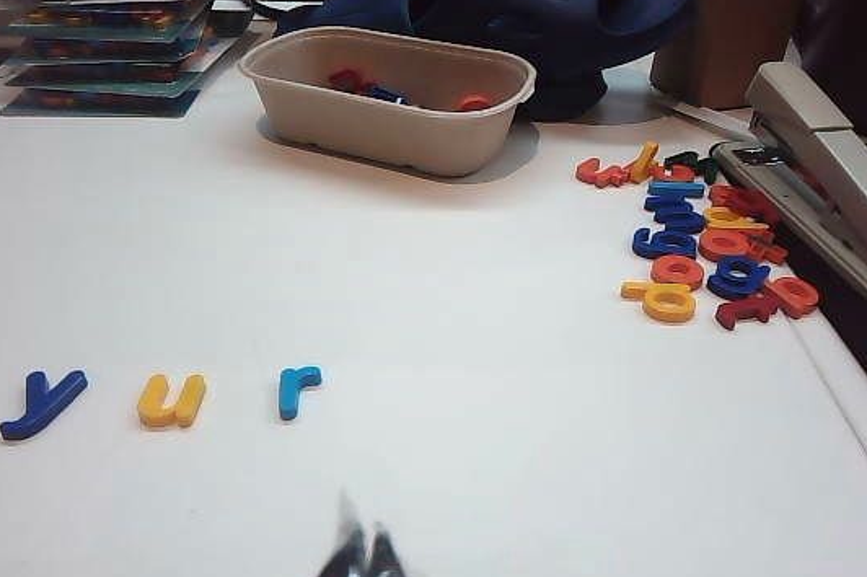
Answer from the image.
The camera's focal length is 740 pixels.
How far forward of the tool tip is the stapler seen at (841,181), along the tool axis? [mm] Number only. 281
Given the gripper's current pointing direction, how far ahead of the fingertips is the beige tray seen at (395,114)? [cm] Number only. 34.6
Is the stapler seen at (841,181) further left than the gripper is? nope
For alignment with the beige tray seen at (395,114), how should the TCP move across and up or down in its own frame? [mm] 21 left, then 71 down
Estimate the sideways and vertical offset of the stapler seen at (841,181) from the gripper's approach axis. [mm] 207 right, then 81 down
